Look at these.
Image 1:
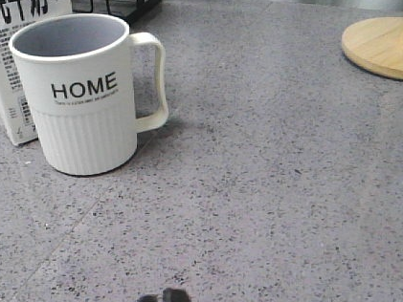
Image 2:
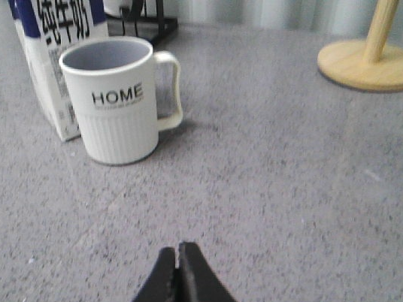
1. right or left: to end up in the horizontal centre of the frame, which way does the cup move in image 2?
right
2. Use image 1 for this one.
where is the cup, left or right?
left
